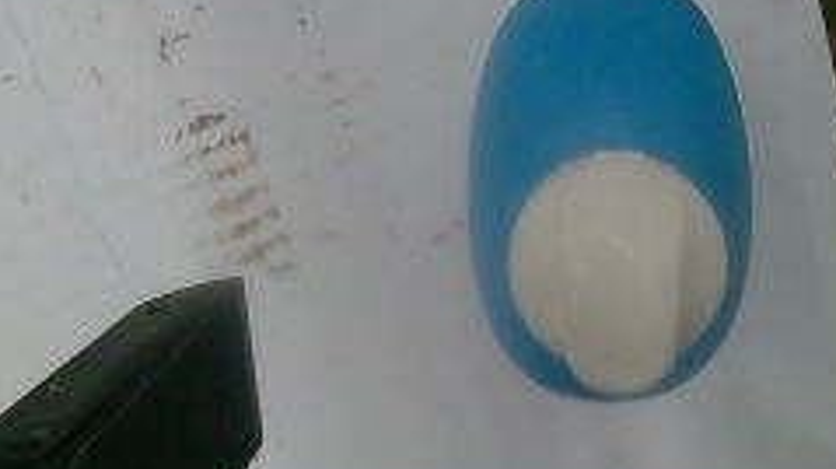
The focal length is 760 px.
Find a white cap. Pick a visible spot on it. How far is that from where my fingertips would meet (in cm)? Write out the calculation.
Where the fingertips would meet: at (576, 308), depth ~ 11.2 cm
White cap: at (617, 257), depth ~ 11.0 cm
Forward = object depth - fingertip depth = 11.0 - 11.2 = -0.2 cm
Right of the fingertips ~ 0.6 cm
Down from the fingertips ~ -0.7 cm
Distance = sqrt(forward**2 + right**2 + down**2) = sqrt((-0.2)**2 + 0.6**2 + (-0.7)**2) = 0.9 cm
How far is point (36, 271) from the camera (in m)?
0.33
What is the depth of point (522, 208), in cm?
12.2
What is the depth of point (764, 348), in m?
0.32
